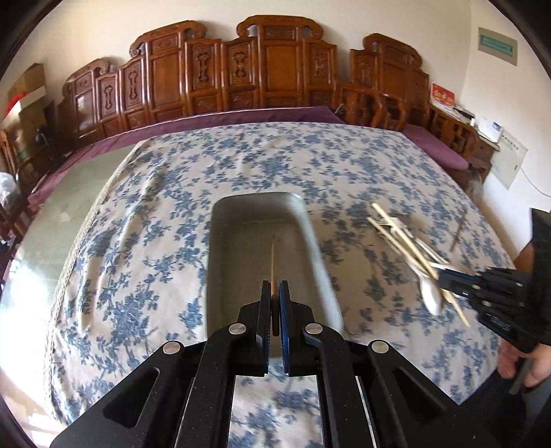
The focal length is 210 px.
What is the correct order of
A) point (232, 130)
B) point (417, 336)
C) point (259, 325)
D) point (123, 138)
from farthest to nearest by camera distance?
1. point (123, 138)
2. point (232, 130)
3. point (417, 336)
4. point (259, 325)

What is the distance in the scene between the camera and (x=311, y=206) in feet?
1.148

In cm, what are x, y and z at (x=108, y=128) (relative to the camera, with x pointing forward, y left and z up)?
(97.9, 114.6, 72.8)

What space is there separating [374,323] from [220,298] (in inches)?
7.40

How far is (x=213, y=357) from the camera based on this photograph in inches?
2.54

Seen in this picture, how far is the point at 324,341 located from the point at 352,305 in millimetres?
186

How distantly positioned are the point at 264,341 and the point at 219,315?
0.156 m

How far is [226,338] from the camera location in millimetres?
75

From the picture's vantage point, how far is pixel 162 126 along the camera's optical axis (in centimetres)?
96.7

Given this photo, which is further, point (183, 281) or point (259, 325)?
point (183, 281)

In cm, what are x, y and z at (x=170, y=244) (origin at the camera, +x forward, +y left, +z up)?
(29.2, 15.7, -1.5)

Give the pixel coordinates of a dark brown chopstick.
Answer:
(273, 261)

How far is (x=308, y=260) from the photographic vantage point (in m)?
0.278

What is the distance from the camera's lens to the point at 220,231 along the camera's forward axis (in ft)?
0.935

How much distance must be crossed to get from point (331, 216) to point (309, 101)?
1.101m

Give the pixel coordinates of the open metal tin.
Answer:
[220, 261]

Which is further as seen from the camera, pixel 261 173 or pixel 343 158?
pixel 343 158

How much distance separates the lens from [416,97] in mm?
1051

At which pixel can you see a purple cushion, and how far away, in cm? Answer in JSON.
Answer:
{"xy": [240, 114], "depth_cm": 100.6}

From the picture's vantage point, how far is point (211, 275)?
0.705ft
